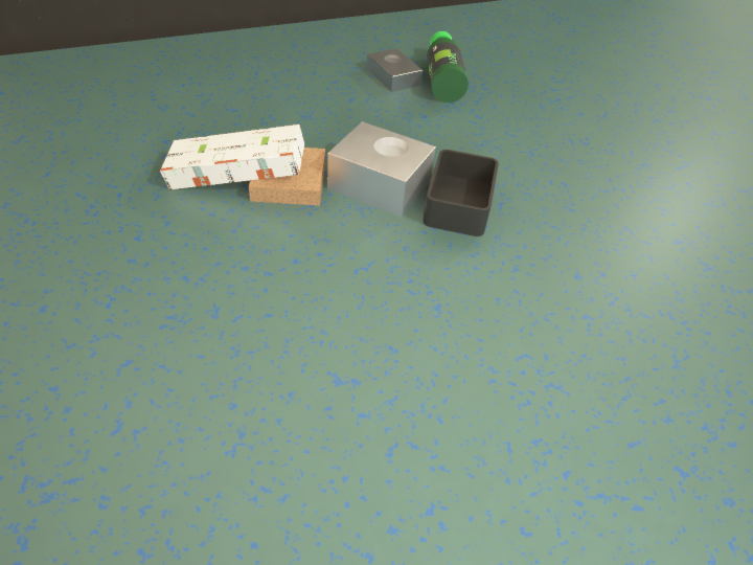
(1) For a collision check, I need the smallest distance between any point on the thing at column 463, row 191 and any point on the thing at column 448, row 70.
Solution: 155mm
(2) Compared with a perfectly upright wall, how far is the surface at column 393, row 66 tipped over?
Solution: 84°
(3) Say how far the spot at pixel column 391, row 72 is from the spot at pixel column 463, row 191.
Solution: 229mm
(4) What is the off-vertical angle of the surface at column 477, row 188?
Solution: 90°
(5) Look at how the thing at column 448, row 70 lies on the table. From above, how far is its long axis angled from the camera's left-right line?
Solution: 89°
